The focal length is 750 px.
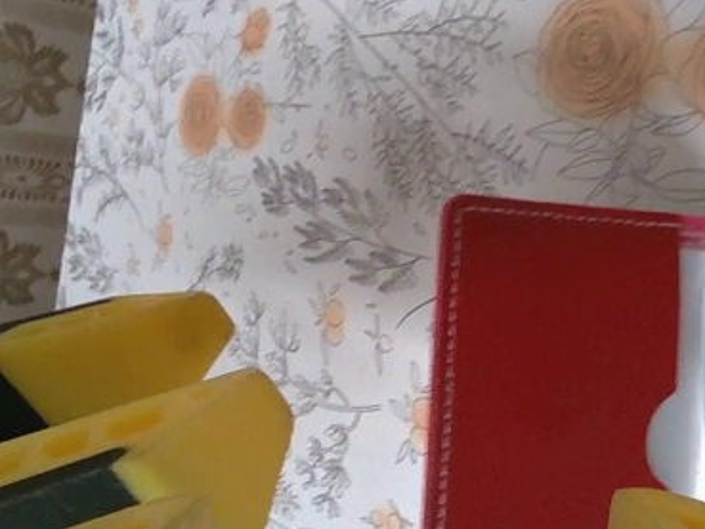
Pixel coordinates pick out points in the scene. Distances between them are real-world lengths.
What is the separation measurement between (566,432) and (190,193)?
255 millimetres

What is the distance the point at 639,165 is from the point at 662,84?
0.02 m

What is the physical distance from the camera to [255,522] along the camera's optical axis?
0.458ft

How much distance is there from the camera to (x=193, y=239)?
37.1cm

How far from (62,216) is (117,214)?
0.504ft

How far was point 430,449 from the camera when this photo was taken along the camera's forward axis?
159 millimetres

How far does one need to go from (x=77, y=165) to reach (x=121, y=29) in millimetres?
93

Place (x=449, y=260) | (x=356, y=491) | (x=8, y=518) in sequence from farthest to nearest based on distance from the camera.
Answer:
1. (x=356, y=491)
2. (x=449, y=260)
3. (x=8, y=518)

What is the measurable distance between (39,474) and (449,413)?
0.08 m

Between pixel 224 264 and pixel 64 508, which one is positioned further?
pixel 224 264

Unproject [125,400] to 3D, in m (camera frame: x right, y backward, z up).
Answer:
(-0.063, -0.214, -0.038)

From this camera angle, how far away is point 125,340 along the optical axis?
0.21 m

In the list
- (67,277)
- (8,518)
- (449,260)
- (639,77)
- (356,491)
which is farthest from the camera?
(67,277)

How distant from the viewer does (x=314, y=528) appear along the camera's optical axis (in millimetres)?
300

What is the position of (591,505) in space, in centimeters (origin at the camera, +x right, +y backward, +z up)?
(5.5, -16.9, -5.5)

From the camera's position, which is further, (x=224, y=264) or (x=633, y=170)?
(x=224, y=264)

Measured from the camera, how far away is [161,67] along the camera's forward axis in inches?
15.70

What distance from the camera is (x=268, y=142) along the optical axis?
32.6 centimetres

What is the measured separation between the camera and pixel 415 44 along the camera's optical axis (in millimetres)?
260

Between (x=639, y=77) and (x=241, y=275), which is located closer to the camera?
(x=639, y=77)

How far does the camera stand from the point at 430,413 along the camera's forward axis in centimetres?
15.9

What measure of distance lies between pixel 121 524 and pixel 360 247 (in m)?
0.20

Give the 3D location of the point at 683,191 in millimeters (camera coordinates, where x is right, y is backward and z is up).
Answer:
(86, -188, 19)
